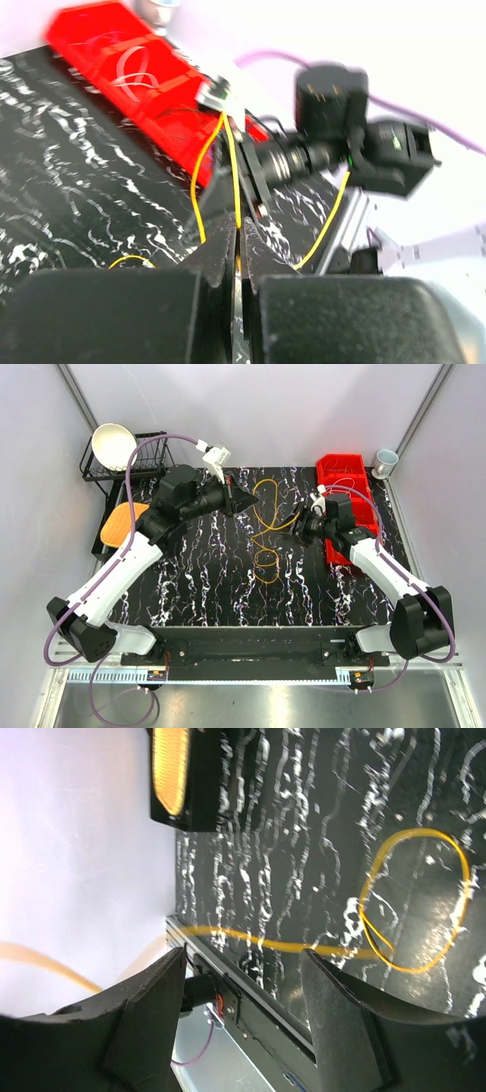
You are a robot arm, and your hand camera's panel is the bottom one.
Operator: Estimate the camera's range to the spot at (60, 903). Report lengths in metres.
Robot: ~0.704 m
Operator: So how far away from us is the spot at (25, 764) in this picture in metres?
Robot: ~0.580 m
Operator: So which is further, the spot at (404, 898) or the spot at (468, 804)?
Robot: the spot at (404, 898)
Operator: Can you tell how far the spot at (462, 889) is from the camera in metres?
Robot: ~0.235 m
